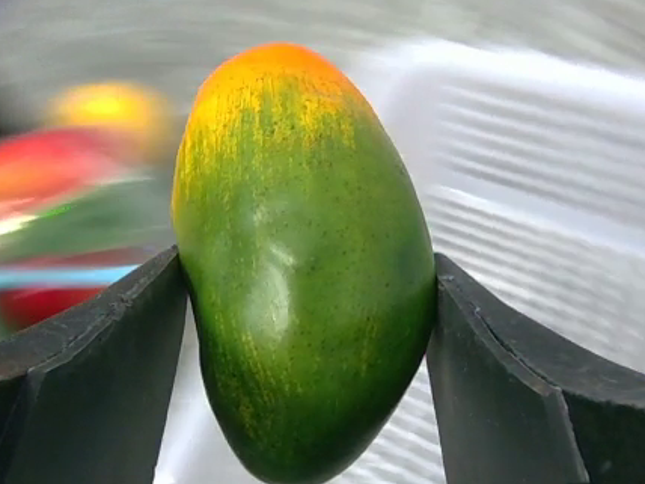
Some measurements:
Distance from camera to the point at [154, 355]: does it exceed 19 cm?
no

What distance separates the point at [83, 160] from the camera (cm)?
37.8

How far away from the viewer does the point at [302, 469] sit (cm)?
12.0

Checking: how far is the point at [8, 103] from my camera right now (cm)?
52.9

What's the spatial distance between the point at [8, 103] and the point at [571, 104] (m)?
0.478

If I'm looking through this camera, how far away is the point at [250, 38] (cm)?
49.7

